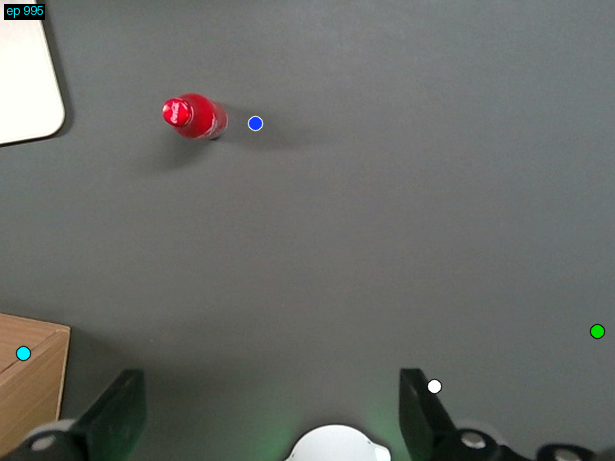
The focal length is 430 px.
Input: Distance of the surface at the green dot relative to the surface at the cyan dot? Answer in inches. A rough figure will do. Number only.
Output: 34
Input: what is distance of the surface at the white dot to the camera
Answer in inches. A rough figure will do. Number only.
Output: 28
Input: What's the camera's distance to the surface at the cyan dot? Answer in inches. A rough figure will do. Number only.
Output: 23
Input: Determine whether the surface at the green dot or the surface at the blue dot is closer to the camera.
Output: surface at the blue dot
